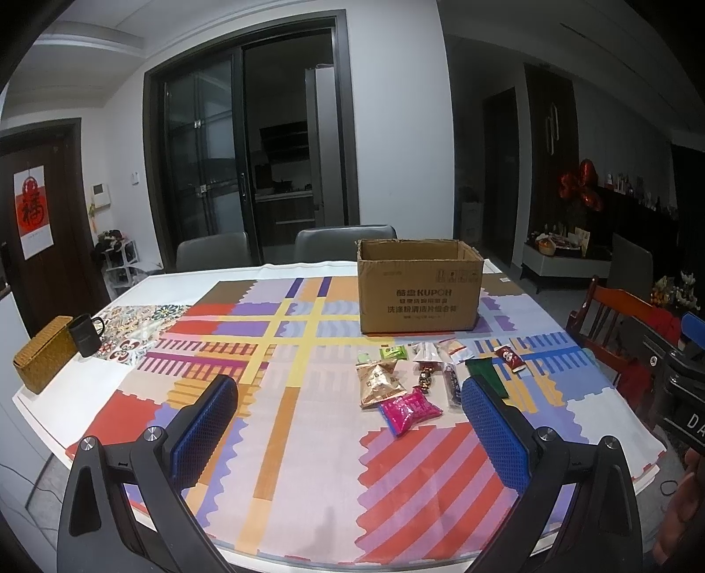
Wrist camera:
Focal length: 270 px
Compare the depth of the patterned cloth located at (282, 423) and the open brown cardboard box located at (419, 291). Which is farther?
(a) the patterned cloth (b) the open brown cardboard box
(b) the open brown cardboard box
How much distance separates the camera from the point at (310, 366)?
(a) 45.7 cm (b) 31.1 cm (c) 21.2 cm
(a) 45.7 cm
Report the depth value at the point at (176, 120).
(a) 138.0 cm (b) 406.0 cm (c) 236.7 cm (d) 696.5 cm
(a) 138.0 cm
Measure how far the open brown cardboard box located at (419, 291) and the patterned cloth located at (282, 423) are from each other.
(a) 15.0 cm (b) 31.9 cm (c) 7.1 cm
(b) 31.9 cm
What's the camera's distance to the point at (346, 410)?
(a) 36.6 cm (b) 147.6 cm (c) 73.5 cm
(a) 36.6 cm
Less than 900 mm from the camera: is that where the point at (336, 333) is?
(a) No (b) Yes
(b) Yes
